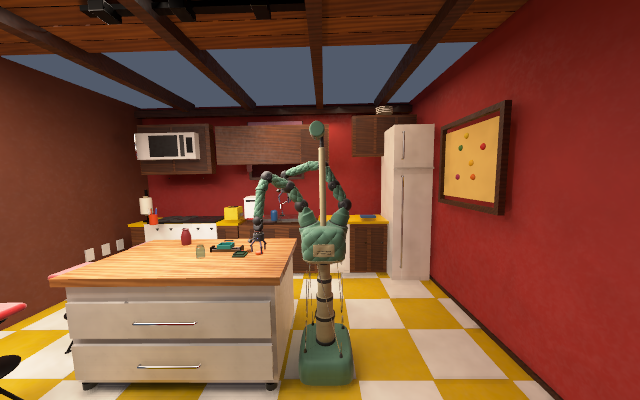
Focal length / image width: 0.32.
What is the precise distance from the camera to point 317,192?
14.905 feet

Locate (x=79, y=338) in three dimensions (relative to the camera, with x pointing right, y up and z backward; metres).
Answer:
(-1.759, -1.013, -1.659)

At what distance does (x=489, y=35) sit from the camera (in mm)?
2225

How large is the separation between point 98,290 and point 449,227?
11.801 ft

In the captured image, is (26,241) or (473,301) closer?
(473,301)

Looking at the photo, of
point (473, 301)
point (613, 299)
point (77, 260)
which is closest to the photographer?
point (613, 299)

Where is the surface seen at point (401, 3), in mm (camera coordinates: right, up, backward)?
(650, 1566, -1809)

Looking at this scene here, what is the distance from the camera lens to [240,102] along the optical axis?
375.8 cm

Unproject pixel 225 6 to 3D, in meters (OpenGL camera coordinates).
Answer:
(-0.720, 1.474, -1.728)

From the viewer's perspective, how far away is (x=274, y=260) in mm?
1891

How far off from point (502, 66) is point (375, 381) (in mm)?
2932

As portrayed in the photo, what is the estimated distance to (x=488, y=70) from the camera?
2.245 m

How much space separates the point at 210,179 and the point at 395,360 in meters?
4.251

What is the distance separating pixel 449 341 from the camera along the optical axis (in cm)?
220.1

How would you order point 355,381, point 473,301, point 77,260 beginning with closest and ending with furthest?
1. point 355,381
2. point 473,301
3. point 77,260

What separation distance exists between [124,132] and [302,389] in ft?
15.993

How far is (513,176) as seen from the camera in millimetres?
1968

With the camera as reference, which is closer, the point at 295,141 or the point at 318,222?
the point at 318,222

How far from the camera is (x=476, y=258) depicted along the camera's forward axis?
2.466 meters

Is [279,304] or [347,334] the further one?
[347,334]

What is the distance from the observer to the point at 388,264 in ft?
12.079

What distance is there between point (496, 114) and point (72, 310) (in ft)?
12.625

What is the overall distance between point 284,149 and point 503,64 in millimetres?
2946
